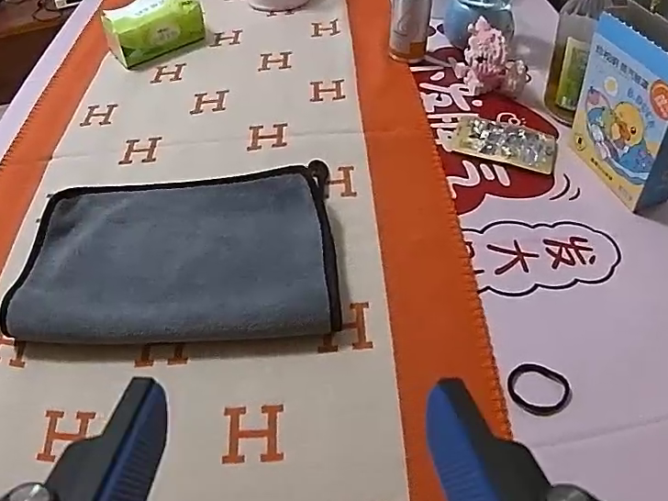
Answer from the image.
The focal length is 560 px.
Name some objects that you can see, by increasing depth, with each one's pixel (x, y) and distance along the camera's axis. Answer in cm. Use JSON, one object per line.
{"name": "gray folded towel", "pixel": [248, 256], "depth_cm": 48.9}
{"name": "pink figurine", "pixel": [486, 67], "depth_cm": 63.4}

